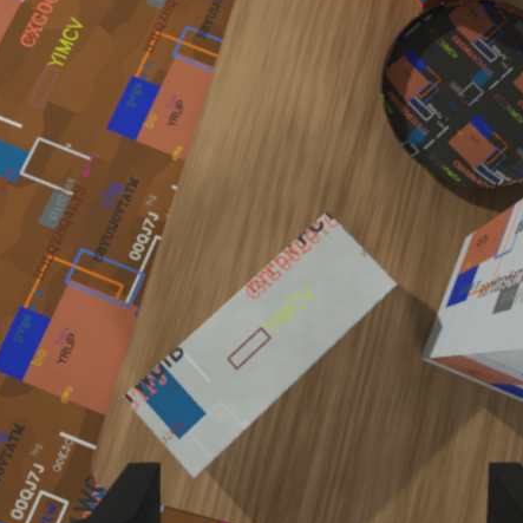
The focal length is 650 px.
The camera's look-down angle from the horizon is 80 degrees.
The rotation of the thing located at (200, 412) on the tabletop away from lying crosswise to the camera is 43 degrees.
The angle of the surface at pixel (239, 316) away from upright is 90 degrees.
